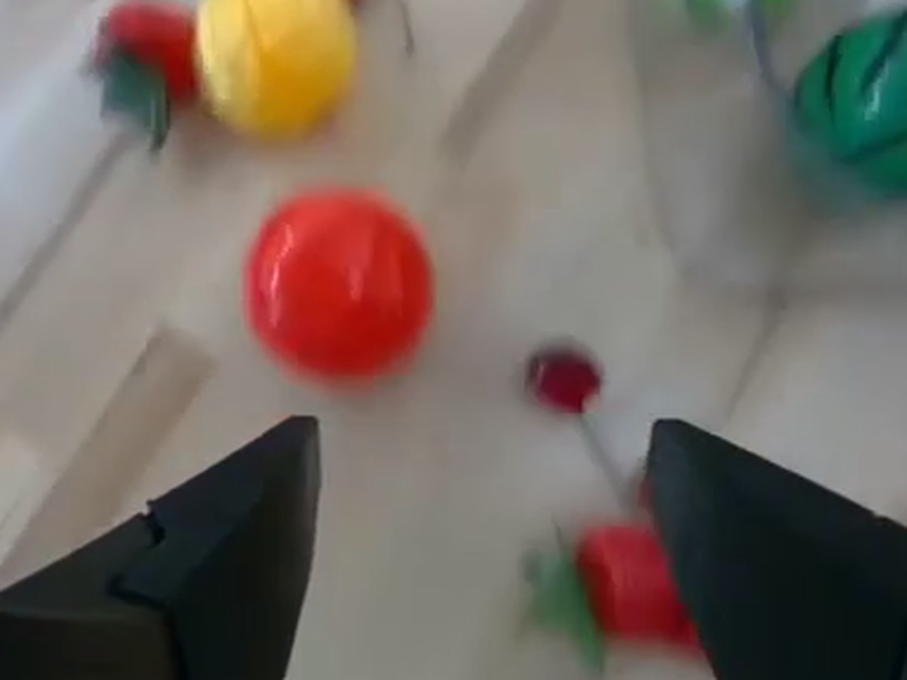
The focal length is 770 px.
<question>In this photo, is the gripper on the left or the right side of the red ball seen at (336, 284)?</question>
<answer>Right.</answer>
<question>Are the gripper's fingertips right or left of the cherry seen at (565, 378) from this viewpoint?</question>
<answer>Left.</answer>
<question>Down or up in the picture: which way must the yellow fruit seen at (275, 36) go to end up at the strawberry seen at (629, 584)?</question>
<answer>Down.</answer>
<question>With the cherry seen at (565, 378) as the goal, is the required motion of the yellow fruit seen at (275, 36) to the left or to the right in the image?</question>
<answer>Right.</answer>
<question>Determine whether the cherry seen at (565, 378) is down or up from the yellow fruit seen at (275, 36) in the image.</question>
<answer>Down.</answer>
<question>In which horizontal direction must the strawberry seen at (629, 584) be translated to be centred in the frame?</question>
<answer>Left.</answer>
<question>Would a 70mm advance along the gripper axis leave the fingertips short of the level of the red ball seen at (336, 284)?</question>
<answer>Yes.</answer>
